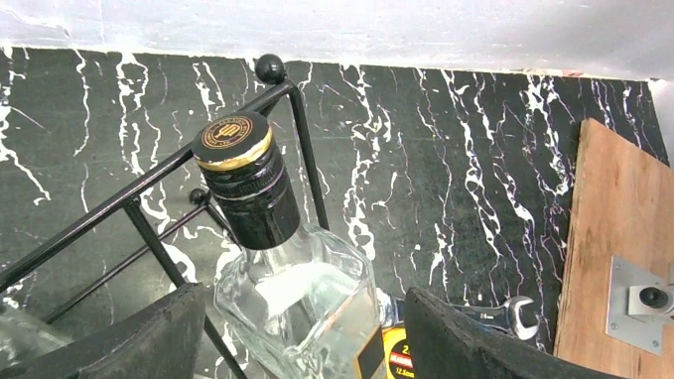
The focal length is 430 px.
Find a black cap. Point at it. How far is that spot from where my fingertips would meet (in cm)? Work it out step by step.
Where the fingertips would meet: pixel (301, 293), depth ~ 14.9 cm
Black cap: pixel (233, 148), depth ~ 14.0 cm
Forward = object depth - fingertip depth = 14.0 - 14.9 = -0.9 cm
Right of the fingertips ~ -2.2 cm
Down from the fingertips ~ -4.8 cm
Total distance = sqrt(forward**2 + right**2 + down**2) = sqrt((-0.9)**2 + (-2.2)**2 + (-4.8)**2) = 5.4 cm
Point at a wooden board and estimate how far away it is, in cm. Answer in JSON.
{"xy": [633, 195], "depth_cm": 55.6}
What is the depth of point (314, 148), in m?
0.404
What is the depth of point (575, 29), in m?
0.470
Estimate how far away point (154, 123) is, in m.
0.352
